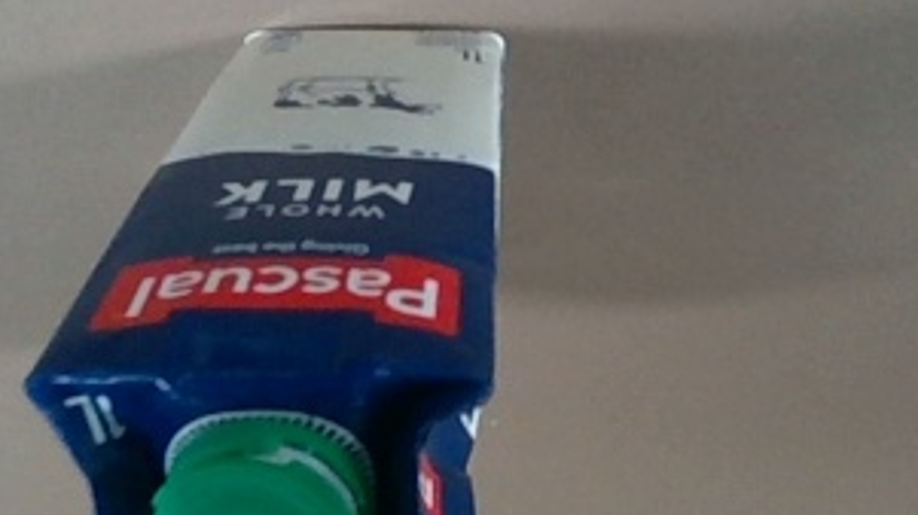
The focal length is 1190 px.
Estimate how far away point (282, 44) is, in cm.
31.8
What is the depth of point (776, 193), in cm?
35.7
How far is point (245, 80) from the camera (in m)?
0.285
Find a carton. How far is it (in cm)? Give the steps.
Position in the image: (291, 342)
Opposite edges: (34, 404), (479, 415)
Apparent size = √((479 − 34)² + (415 − 404)²) = 445 px
True size ≈ 6.4 cm
Depth = focal length × true size ÷ apparent size = 1190 × 6.4 ÷ 445 = 17.1 cm
